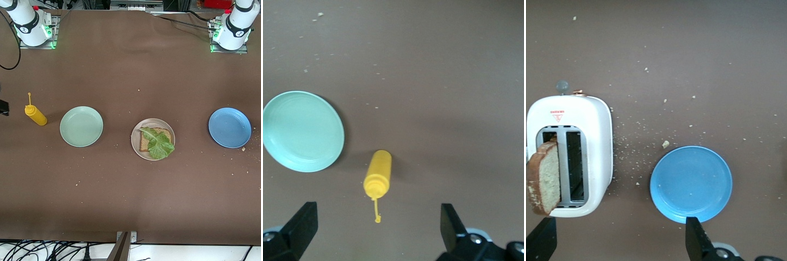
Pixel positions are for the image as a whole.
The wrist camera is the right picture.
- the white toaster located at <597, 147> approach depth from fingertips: 22.3 centimetres
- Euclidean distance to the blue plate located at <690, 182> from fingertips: 41.4 centimetres
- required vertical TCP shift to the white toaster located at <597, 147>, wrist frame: 2.7 centimetres up
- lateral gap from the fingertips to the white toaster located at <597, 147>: 5.7 centimetres left
